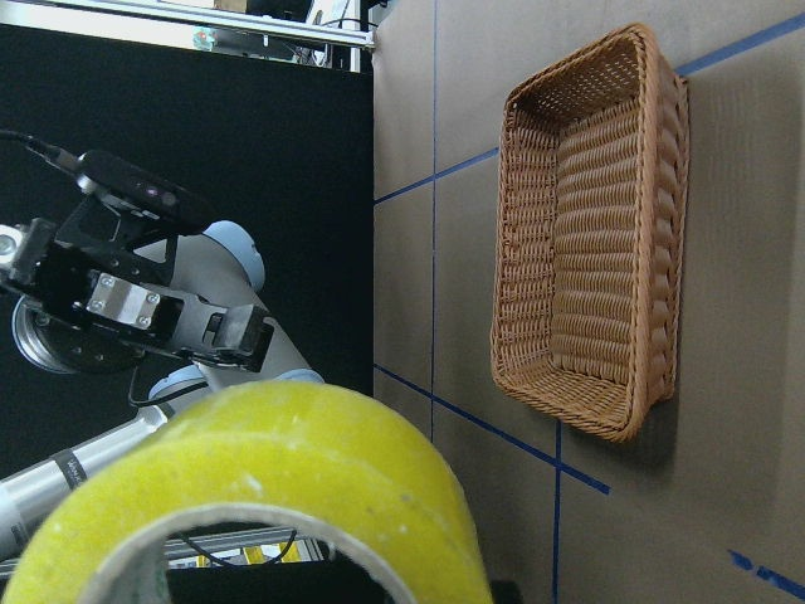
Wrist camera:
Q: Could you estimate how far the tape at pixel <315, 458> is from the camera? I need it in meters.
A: about 0.097 m
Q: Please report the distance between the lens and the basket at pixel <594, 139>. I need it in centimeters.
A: about 60.1 cm
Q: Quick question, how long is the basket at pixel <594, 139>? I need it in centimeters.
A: about 34.4 cm
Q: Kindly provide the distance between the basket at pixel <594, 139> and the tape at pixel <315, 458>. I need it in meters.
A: about 0.579 m
